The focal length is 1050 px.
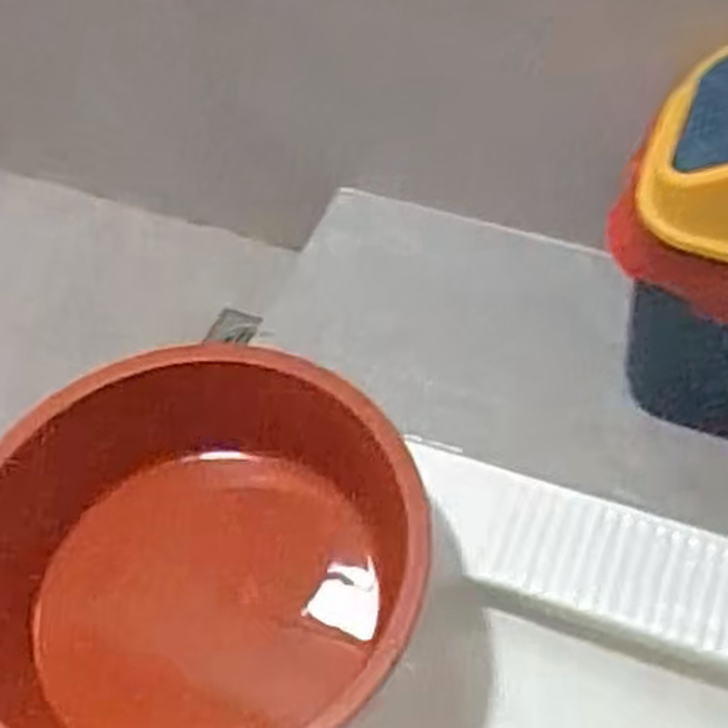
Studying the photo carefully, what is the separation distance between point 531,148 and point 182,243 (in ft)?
1.573

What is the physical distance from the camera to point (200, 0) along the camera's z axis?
3.783 feet

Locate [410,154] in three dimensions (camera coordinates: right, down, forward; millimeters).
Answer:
(56, -250, 1252)

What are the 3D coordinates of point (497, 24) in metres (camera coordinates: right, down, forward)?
(0.134, -0.338, 1.042)

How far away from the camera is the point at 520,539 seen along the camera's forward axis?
38.34 inches

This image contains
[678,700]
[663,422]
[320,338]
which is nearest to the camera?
[678,700]

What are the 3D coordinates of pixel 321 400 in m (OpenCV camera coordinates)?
(-0.038, 0.033, 0.964)

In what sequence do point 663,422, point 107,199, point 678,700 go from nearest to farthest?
point 678,700
point 663,422
point 107,199

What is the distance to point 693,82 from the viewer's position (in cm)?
88.1

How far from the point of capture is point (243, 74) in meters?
1.232

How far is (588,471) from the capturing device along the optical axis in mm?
1060

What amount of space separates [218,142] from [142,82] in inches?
4.50

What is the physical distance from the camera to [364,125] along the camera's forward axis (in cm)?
124.3

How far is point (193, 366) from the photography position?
0.962m

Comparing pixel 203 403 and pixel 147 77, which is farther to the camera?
pixel 147 77

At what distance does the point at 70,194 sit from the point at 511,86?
0.657m

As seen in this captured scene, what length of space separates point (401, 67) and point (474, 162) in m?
0.150

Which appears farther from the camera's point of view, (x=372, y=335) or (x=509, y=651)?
(x=372, y=335)

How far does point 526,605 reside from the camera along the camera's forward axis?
3.116 ft

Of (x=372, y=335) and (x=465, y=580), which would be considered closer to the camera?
(x=465, y=580)

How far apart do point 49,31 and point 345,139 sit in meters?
0.384

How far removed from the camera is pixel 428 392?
1110 mm

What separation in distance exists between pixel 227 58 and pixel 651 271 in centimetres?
59.3
